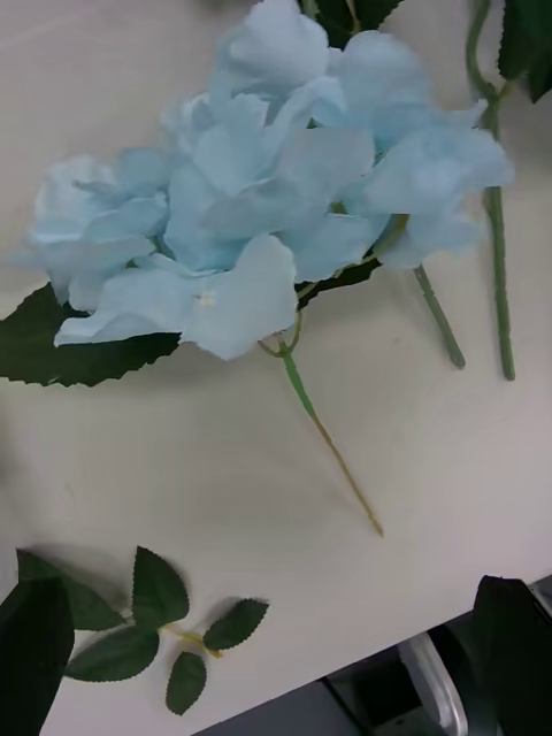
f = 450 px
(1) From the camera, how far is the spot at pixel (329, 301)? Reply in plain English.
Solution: Estimated at 0.246m.
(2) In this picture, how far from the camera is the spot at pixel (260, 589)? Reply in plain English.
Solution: The spot at pixel (260, 589) sits about 0.293m away.
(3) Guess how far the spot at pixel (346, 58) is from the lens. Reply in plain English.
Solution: 0.137m or so.
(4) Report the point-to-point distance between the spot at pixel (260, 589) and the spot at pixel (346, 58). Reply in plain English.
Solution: Around 0.288m, point to point.
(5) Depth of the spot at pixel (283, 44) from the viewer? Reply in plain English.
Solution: Depth: 0.129m.
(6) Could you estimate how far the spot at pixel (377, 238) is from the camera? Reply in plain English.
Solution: Around 0.146m.
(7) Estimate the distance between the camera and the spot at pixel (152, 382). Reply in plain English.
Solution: About 0.232m from the camera.
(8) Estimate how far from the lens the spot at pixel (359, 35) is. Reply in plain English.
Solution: Its depth is about 0.139m.
